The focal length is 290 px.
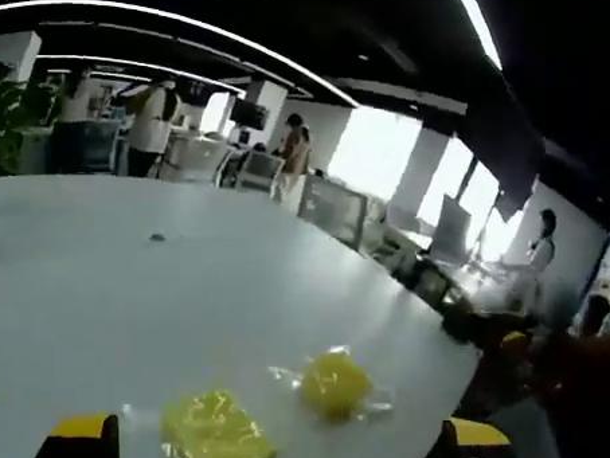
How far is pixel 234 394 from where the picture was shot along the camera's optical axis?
0.267 m

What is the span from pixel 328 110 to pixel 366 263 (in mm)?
4427

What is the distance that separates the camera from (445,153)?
11.263 feet

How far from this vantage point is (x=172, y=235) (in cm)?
56.2

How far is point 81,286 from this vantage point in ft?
0.997

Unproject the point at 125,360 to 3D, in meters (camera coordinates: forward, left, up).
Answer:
(0.239, 0.195, -0.136)

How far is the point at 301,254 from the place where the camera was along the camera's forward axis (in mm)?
763

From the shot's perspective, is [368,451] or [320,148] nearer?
[368,451]

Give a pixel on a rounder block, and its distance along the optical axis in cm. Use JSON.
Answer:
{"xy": [335, 383], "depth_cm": 29.6}

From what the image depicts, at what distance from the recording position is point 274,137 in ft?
16.780

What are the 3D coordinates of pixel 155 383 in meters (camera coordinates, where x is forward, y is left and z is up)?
(0.232, 0.155, -0.155)

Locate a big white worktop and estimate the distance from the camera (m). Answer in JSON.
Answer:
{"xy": [38, 300], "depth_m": 0.238}

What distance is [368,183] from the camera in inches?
163.10

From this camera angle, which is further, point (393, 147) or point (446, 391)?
point (393, 147)

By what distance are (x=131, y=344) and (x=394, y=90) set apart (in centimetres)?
417.1

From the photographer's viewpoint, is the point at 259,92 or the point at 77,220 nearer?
the point at 77,220

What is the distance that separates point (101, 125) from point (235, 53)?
303.1 centimetres

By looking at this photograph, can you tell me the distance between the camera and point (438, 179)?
11.393 feet

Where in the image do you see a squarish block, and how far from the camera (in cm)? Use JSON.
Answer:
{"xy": [216, 443], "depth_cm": 17.0}

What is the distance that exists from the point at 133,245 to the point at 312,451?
45.9 centimetres
